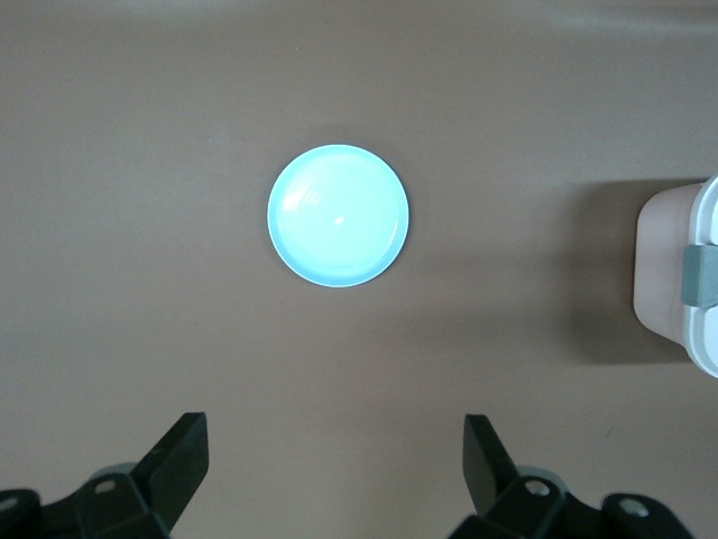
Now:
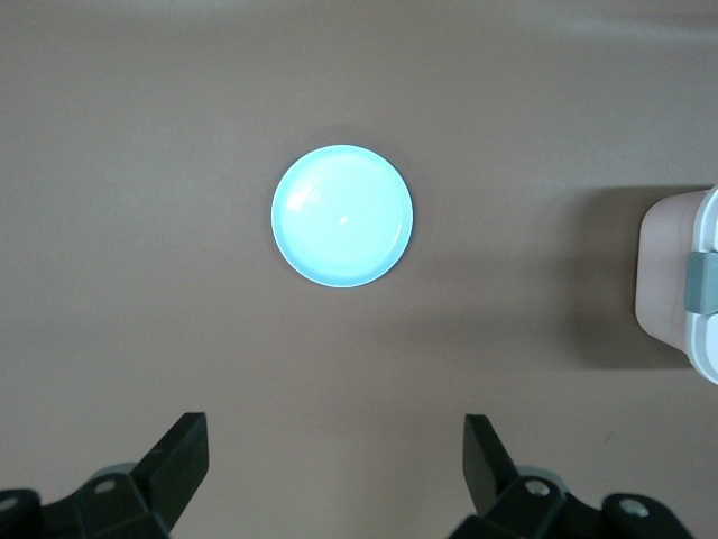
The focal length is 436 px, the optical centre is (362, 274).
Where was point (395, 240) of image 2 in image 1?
[391, 239]
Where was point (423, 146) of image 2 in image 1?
[418, 144]
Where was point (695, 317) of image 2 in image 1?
[692, 310]
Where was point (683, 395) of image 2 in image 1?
[684, 390]
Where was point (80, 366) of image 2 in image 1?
[79, 370]
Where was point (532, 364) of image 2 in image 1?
[531, 360]
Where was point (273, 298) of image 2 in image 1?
[270, 298]
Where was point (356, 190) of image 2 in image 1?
[351, 189]
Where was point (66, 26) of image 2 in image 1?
[60, 31]
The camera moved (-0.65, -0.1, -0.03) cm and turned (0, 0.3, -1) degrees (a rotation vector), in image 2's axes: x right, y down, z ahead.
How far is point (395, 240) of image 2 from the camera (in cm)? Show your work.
Match in image 1: (391, 239)
Lens distortion: small
Corrected for the turn = (391, 239) rotated by (0, -0.3, 1) degrees = (389, 240)
Parallax in x = 389 - 395 = -6 px, too small to triangulate
Depth ≈ 58.4 cm
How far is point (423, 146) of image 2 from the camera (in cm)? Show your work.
Match in image 1: (418, 144)
Lens distortion: small
Corrected for the turn = (418, 144) rotated by (0, -0.3, 1) degrees = (418, 145)
Parallax in x = 418 - 423 = -5 px, too small to triangulate
Depth ≈ 57.9 cm
